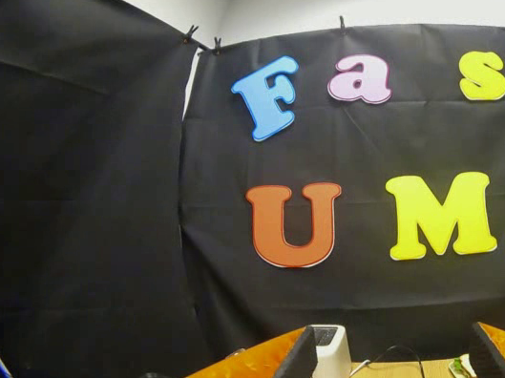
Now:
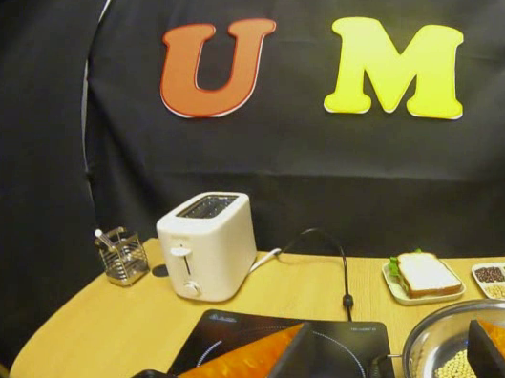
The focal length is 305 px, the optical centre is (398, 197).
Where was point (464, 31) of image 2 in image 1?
[488, 172]
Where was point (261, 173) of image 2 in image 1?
[346, 308]
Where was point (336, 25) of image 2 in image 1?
[388, 185]
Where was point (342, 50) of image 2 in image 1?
[397, 208]
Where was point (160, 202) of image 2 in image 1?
[264, 328]
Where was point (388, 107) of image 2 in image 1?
[439, 251]
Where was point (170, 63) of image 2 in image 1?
[257, 219]
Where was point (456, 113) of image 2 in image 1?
[492, 246]
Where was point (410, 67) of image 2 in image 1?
[451, 215]
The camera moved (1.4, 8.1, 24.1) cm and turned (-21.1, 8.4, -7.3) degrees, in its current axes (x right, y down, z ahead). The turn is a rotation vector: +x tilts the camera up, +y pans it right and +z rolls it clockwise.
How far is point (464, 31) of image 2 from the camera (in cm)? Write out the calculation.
Match in image 1: (488, 172)
Lens distortion: too large to triangulate
Depth by eye ≈ 67.9 cm
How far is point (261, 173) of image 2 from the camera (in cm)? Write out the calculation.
Match in image 1: (346, 308)
Lens distortion: too large to triangulate
Depth by eye ≈ 68.0 cm
